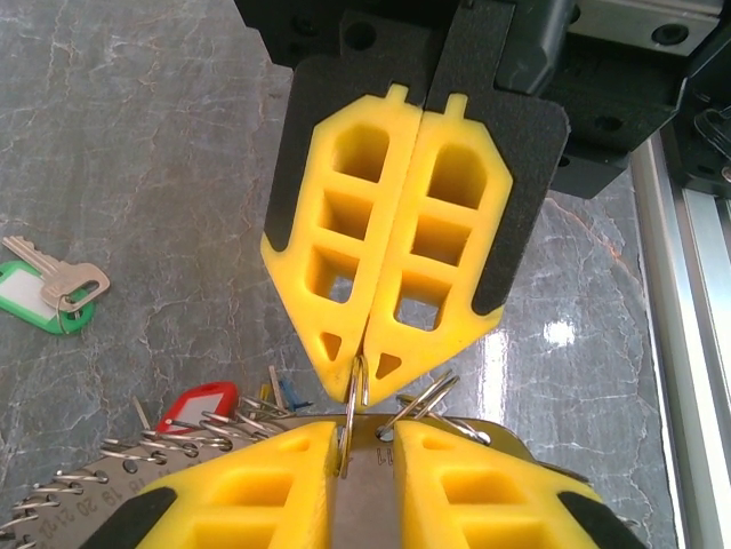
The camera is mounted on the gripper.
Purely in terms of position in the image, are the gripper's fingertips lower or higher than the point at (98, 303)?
lower
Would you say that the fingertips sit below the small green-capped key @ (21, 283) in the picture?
yes
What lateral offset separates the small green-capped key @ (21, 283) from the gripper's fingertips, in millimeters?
left: 150 millimeters
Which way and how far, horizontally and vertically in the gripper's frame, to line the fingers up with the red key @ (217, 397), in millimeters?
left: 56 millimeters, then down: 44 millimeters
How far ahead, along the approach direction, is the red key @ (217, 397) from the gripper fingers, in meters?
about 0.063 meters
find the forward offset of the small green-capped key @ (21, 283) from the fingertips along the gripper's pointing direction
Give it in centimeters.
about 10.1 centimeters
